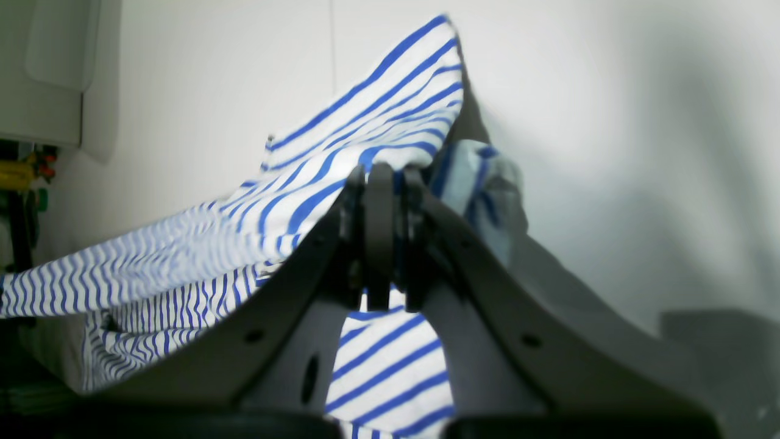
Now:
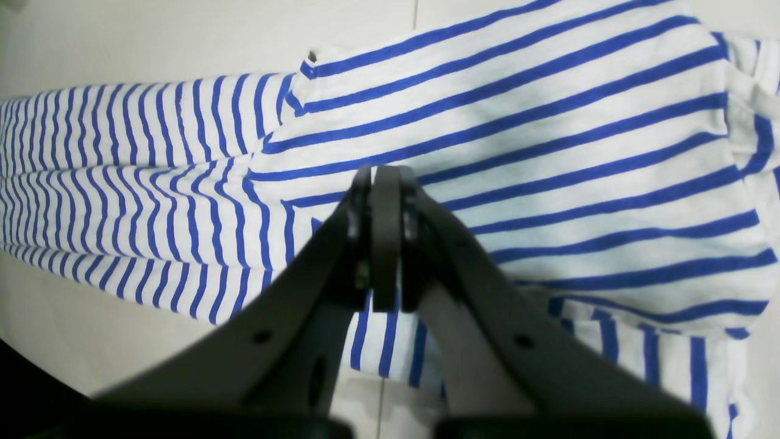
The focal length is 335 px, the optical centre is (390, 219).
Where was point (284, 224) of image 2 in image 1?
hidden
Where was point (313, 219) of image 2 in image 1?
hidden
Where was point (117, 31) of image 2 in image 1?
[174, 182]
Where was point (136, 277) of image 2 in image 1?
hidden
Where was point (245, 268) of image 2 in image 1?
hidden
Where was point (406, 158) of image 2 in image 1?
hidden
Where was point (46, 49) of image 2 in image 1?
[138, 200]
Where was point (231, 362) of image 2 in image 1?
on the gripper
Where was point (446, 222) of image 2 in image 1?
on the gripper
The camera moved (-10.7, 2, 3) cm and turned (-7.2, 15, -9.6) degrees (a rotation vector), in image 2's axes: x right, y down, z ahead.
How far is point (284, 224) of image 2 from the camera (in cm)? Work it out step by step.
Match in image 1: hidden, so can't triangulate
Depth ≈ 23.2 cm
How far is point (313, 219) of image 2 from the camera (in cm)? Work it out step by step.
Match in image 1: hidden, so can't triangulate
Depth ≈ 22.6 cm
